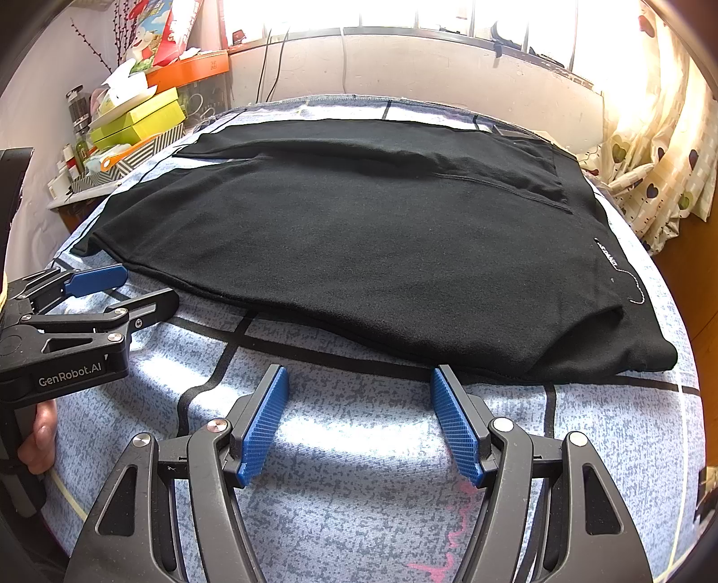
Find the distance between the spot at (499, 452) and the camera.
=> roughly 68mm
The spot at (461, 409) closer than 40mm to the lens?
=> no
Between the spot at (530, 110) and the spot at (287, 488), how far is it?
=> roughly 828mm
